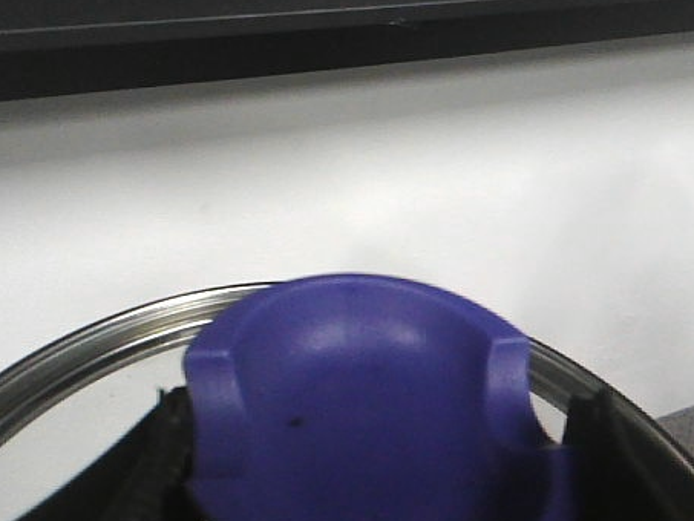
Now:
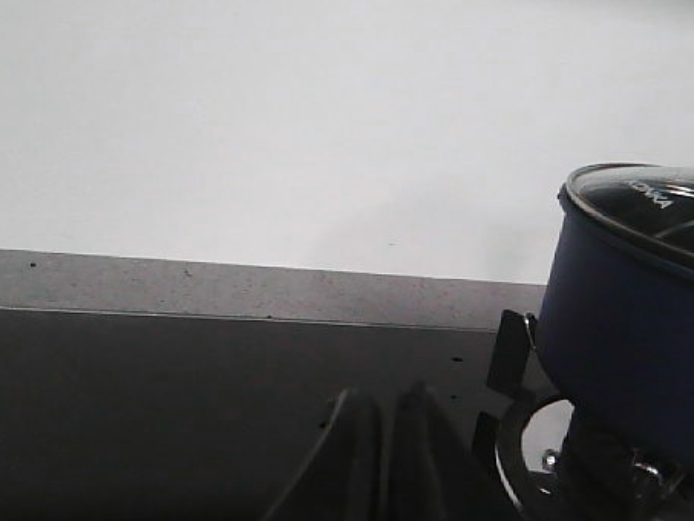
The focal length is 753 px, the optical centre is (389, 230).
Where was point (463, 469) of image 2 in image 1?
on the gripper
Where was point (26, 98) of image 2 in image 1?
out of view
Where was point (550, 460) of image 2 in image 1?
out of view
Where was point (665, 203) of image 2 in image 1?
out of view
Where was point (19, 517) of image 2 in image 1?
out of view
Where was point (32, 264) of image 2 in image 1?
out of view
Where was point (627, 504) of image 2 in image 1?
out of view
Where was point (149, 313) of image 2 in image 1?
out of view
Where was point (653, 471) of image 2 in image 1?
out of view
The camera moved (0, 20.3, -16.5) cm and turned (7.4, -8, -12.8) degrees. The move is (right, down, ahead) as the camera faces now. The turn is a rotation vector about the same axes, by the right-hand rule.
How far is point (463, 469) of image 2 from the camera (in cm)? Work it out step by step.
Match in image 1: it moves with the camera, so can't triangulate
Depth ~ 8.8 cm
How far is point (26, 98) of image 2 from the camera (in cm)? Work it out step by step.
Match in image 1: out of view, so can't triangulate
Depth ~ 49.1 cm
